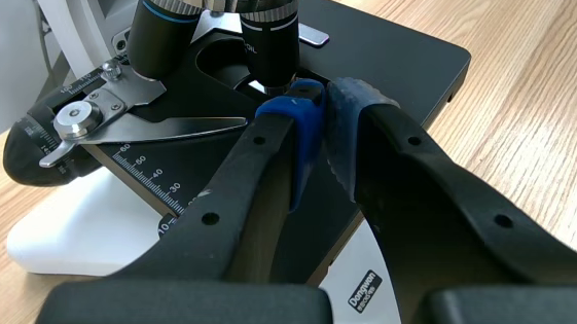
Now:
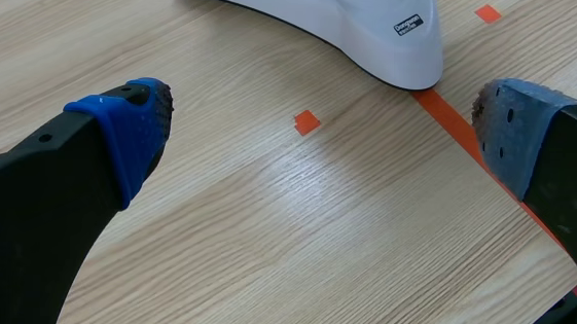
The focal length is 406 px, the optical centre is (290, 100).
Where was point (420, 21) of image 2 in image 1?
[377, 279]
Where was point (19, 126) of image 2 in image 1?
out of view
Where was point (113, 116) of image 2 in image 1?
on the gripper
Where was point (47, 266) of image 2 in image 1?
on the gripper
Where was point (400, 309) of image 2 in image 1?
out of view
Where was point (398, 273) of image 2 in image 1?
out of view
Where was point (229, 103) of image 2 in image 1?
out of view
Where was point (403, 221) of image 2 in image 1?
out of view
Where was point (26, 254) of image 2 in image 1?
on the gripper
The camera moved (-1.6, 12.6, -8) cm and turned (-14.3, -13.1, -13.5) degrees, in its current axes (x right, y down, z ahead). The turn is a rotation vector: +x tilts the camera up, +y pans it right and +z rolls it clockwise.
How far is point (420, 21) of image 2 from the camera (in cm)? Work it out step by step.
In image 1: (377, 279)
Lens distortion: small
With the camera's turn undone = (377, 279) rotated by (14.3, 13.1, 13.5) degrees = (435, 201)
Shift in y = 201 - 21 = 180 px
Pixels from centre = 201 - 100 = 101 px
Depth = (focal length · move down - pixels from centre · move ahead) / shift = (406 · 12.6 - 101 · (-8)) / 180 = (5115.6 - (-808)) / 180 = 5923.6 / 180 = 32.9 cm
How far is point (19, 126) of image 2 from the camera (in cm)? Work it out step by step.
In image 1: out of view, so can't triangulate
Estimated depth ≈ 37.1 cm
